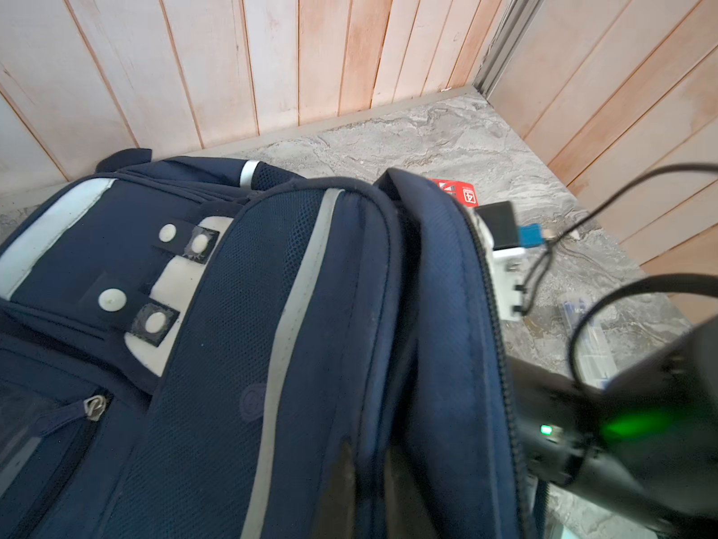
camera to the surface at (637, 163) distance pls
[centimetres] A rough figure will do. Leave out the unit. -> 49
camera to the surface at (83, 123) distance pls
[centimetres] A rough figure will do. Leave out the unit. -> 33
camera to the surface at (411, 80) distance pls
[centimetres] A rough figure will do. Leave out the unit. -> 54
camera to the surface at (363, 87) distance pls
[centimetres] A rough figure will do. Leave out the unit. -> 49
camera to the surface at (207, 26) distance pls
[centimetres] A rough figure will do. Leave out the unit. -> 32
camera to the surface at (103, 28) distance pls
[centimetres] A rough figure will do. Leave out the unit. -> 28
